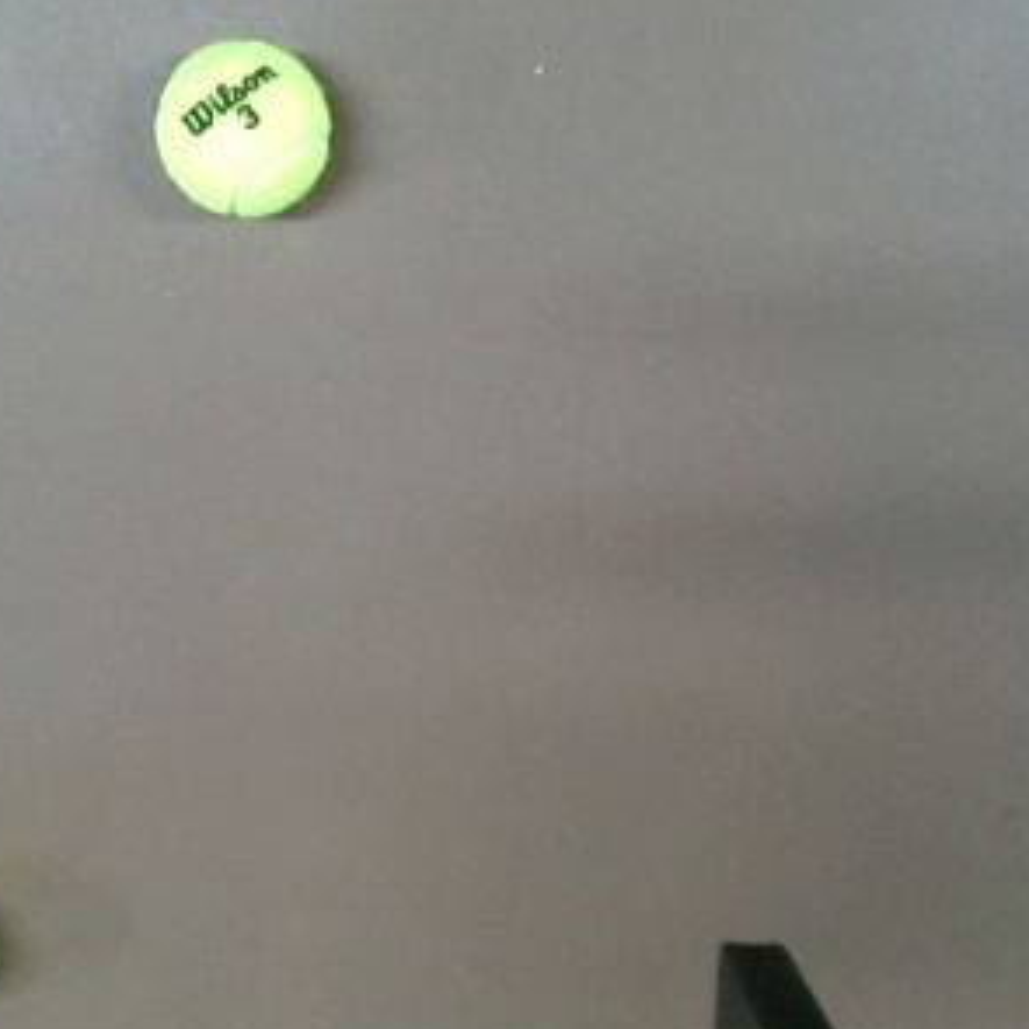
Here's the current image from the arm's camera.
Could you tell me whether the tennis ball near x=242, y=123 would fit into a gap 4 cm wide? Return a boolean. False
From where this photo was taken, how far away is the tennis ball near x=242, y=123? 51.0 cm
